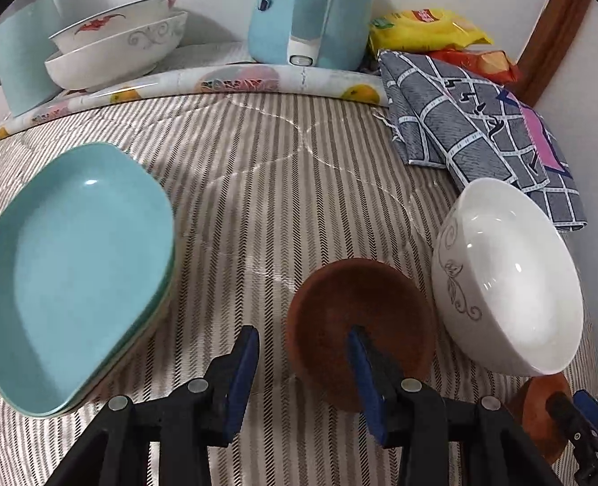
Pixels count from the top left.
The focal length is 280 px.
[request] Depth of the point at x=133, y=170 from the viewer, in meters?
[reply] approximately 0.127 m
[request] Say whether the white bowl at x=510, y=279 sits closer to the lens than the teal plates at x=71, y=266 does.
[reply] no
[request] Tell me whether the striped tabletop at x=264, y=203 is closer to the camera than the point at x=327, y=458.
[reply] no
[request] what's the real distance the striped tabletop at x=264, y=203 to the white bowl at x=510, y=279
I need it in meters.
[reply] approximately 0.181 m
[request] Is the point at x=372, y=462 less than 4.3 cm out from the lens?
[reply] no
